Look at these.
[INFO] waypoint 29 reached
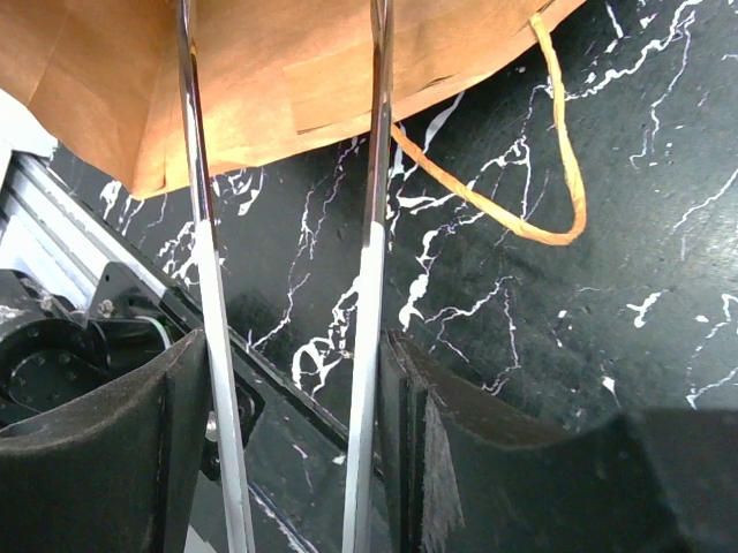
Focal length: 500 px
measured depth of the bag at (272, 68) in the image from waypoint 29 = 25 cm
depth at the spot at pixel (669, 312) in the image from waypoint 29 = 21 cm
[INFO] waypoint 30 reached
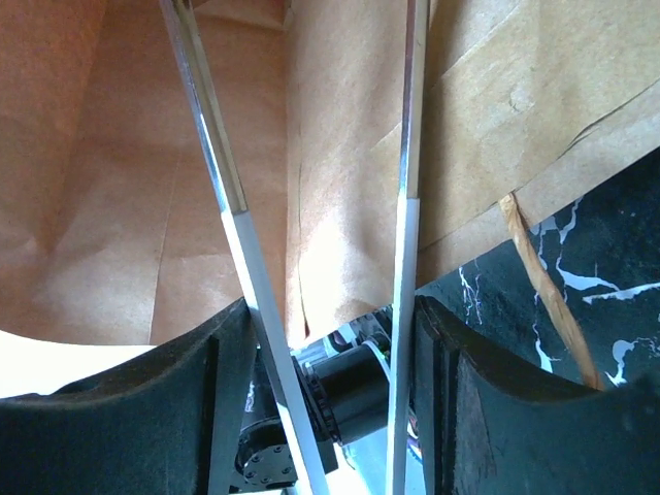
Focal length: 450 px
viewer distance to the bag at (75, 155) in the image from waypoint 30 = 24 cm
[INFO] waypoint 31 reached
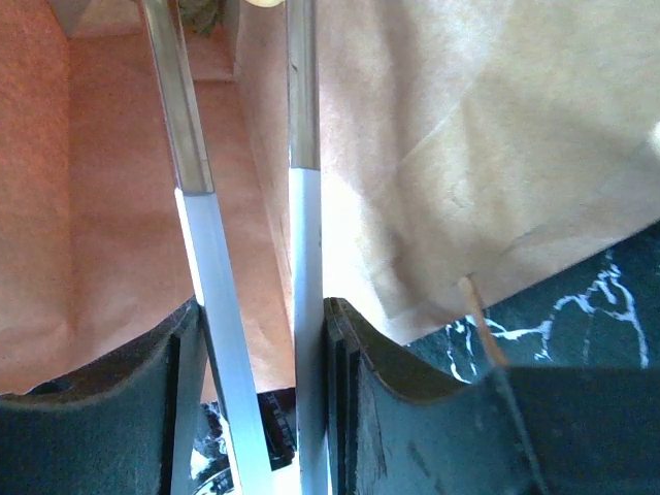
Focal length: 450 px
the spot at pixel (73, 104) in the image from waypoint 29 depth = 22 cm
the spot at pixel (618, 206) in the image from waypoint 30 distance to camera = 11 cm
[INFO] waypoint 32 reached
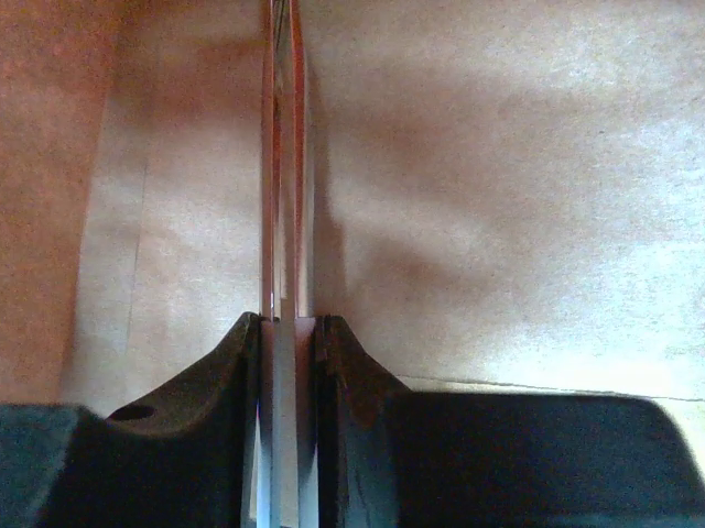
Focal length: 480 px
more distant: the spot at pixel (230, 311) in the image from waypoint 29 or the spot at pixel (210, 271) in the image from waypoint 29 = the spot at pixel (230, 311) in the image from waypoint 29
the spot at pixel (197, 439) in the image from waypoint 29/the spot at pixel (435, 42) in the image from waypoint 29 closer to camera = the spot at pixel (197, 439) in the image from waypoint 29
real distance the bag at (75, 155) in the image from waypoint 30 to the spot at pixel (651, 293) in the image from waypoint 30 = 25 cm
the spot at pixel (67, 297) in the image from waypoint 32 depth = 17 cm
